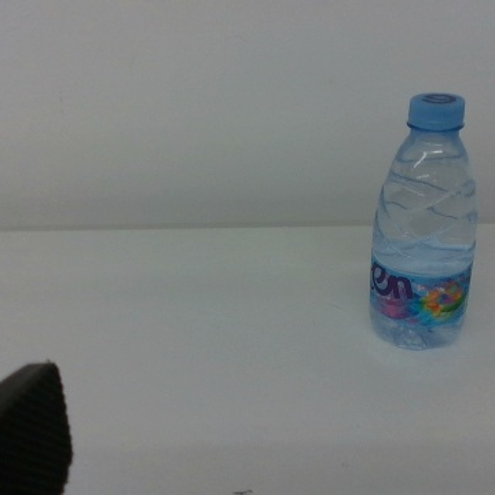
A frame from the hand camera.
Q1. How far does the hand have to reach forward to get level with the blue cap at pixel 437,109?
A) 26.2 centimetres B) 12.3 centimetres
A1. A

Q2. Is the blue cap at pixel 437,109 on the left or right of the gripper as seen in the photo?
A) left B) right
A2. B

